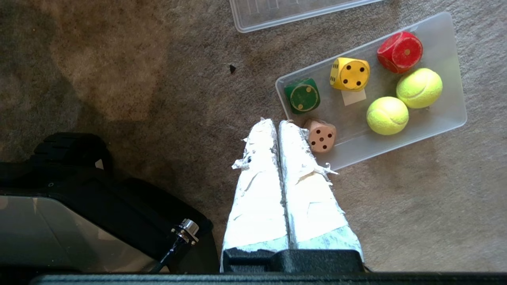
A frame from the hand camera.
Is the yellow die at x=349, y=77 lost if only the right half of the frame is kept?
no

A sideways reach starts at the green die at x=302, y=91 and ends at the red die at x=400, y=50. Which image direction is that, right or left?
right

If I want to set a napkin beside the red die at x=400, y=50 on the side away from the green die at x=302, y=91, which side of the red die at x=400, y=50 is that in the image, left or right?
right

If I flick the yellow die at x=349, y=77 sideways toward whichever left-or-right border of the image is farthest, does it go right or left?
left

